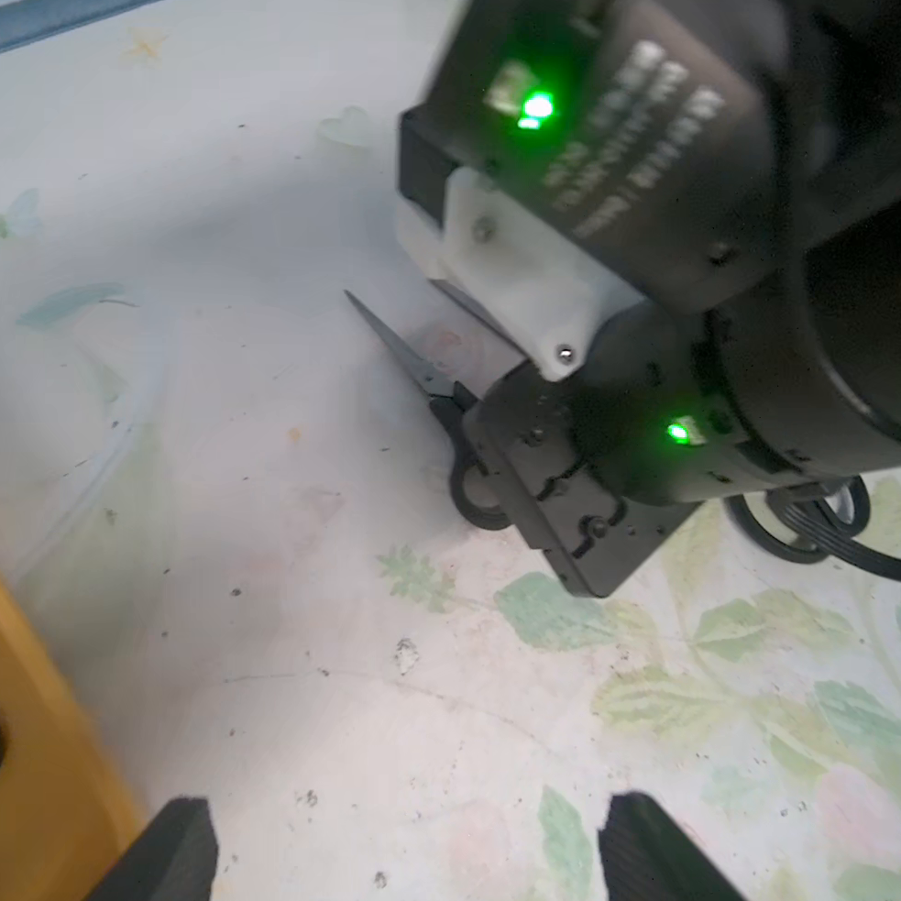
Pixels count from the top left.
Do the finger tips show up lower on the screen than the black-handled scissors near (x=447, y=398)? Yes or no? yes
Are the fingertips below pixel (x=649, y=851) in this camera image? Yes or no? no
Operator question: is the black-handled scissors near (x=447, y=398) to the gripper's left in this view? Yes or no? no
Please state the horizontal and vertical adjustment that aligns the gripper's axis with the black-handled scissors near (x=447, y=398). right 1.8 cm, down 2.3 cm
